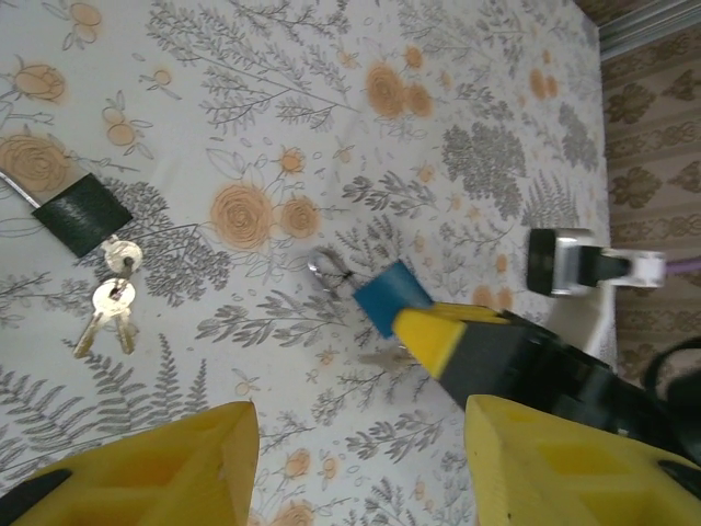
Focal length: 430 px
Please give distance of the key at column 113, row 295 from the padlock at column 391, row 297. (Unit: mm) 148 mm.
What's the difference between how far the padlock at column 391, row 297 is and how far the key at column 113, row 295 is from the camera? (Unit: mm) 39 mm.
Any idea how far pixel column 349, row 482 is from pixel column 128, row 239? (Unit: mm) 218 mm.
Identify the one closer to the camera: pixel column 199, row 92 or pixel column 92, row 233. Pixel column 92, row 233.
From pixel column 222, row 198, how far is pixel column 352, row 459? (Unit: mm) 201 mm.
How far into the scene is pixel column 428, row 140, counting from the camera? (Unit: mm) 385 mm.
